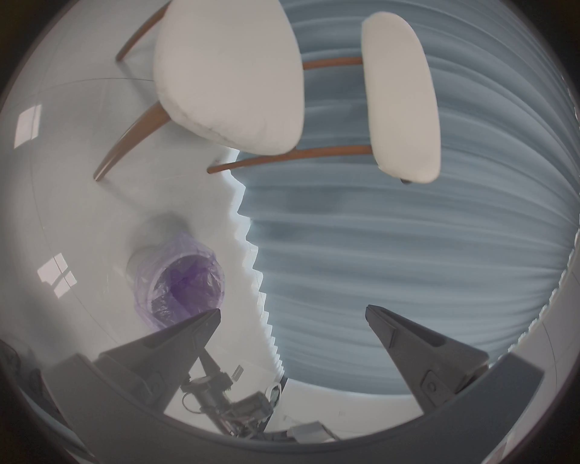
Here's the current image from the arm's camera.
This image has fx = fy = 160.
distance camera the spot at pixel (263, 184)
(Unit: meters)
=> Looks like 0.731 meters.
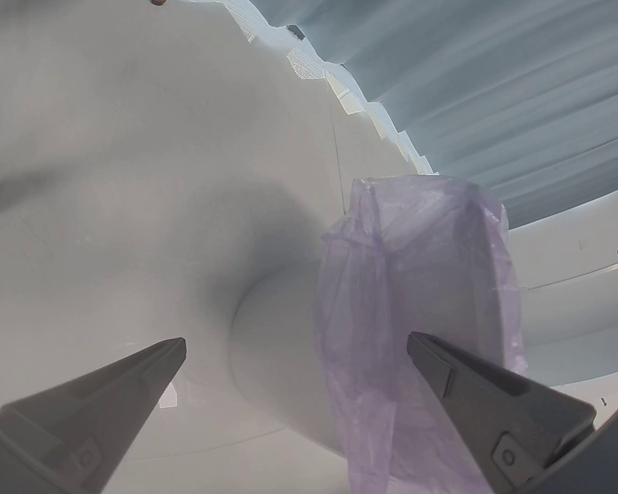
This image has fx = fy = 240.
distance camera the spot at pixel (191, 14)
(Unit: meters)
=> Looks like 0.288 meters.
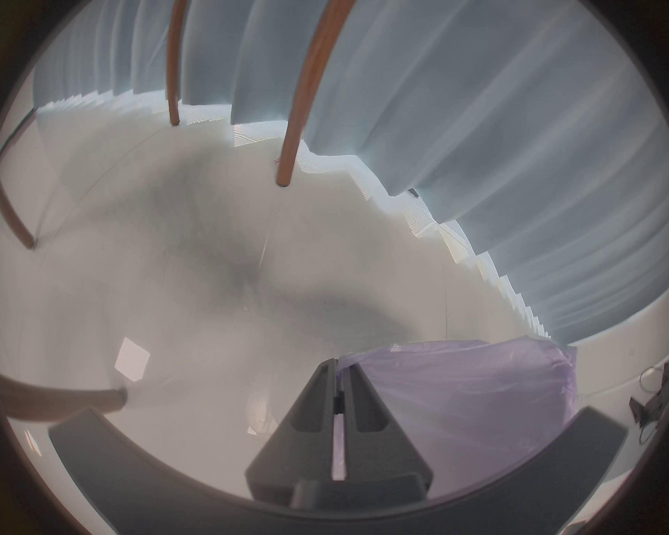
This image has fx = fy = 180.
distance camera the spot at pixel (290, 325)
(Unit: meters)
=> Looks like 0.235 meters.
